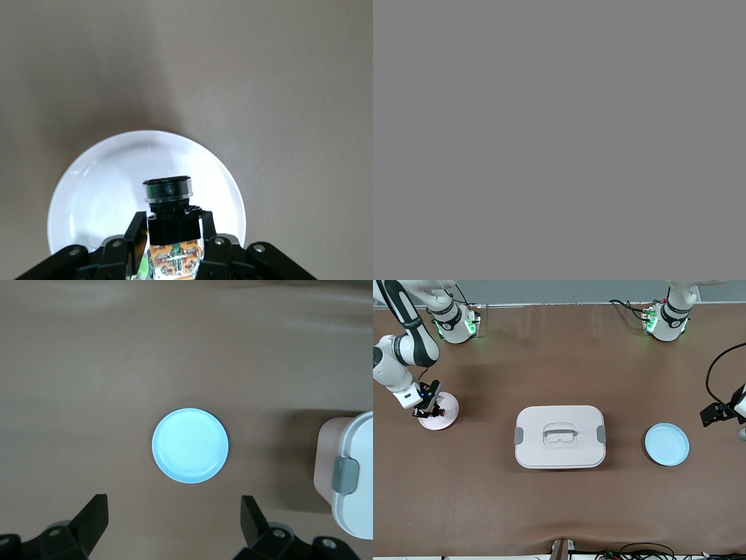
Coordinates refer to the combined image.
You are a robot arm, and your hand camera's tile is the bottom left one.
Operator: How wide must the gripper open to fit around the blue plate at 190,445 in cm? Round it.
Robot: 19 cm.
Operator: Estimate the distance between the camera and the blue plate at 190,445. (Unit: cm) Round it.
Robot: 56 cm.
